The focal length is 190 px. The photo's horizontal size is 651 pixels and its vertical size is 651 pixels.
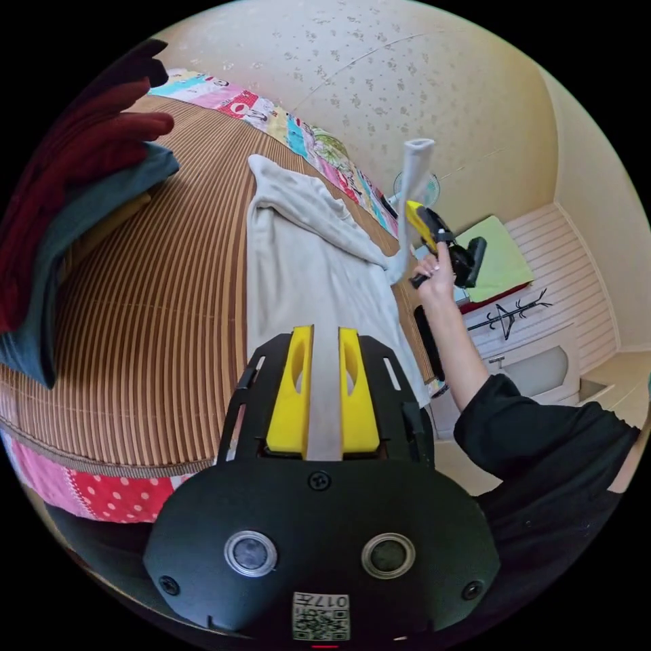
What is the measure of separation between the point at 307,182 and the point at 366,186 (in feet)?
3.39

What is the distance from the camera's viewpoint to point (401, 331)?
0.55 metres

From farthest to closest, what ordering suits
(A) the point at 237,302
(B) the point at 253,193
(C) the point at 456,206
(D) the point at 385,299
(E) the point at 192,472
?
(C) the point at 456,206
(D) the point at 385,299
(B) the point at 253,193
(A) the point at 237,302
(E) the point at 192,472

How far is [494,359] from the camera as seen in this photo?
171.3 cm

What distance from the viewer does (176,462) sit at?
0.11 m

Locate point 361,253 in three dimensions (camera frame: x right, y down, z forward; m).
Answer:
(0.097, -0.220, 0.514)

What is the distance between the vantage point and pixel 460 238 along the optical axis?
75.47 inches

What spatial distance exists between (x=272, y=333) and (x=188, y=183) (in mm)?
275

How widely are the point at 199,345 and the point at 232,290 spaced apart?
79 millimetres

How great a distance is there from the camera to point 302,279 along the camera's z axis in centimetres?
30.7

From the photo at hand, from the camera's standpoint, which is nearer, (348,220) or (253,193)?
(253,193)

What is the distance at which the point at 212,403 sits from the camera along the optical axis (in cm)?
15.4

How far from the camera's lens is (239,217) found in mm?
250

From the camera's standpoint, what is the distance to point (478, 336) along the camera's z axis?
1.93 m

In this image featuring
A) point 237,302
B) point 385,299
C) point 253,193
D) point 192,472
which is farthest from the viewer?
point 385,299

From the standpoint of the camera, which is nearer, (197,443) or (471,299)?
(197,443)

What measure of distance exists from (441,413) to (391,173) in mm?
2786

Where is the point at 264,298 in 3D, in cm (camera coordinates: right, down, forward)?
(-8.1, -4.2, 24.0)

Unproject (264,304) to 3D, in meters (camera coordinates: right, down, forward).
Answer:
(-0.081, -0.035, 0.237)

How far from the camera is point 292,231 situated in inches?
13.10

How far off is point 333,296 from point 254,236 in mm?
172

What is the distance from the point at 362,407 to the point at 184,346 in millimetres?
170

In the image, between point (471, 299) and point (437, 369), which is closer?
point (437, 369)
